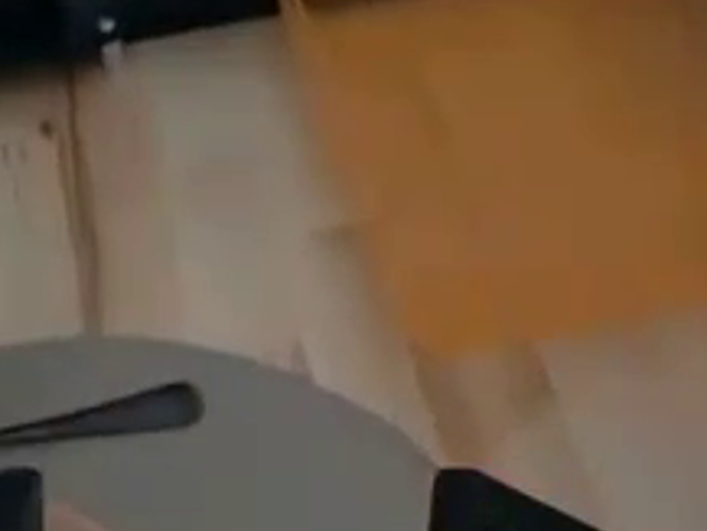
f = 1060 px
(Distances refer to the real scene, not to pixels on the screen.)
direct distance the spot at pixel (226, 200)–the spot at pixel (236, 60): 4.2 in
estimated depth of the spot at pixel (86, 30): 22.4 in
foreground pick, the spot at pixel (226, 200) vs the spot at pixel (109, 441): The spot at pixel (109, 441)
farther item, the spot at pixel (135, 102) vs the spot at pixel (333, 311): The spot at pixel (135, 102)
